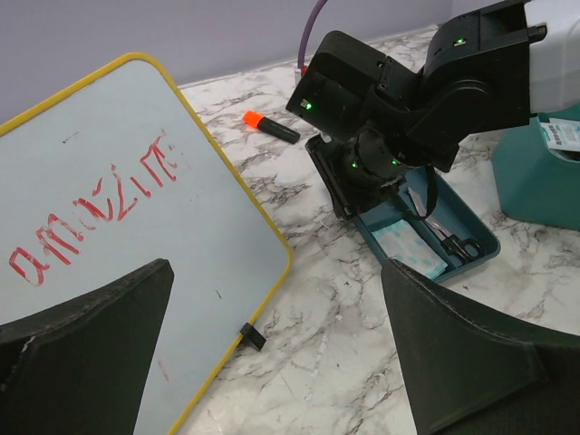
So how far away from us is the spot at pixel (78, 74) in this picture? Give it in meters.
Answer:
It's 0.601 meters away.
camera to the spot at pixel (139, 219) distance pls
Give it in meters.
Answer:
Roughly 0.308 meters from the viewpoint.
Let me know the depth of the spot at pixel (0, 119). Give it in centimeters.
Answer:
58.9 centimeters.
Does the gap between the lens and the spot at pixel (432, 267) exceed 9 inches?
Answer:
yes
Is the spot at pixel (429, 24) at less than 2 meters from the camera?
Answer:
yes
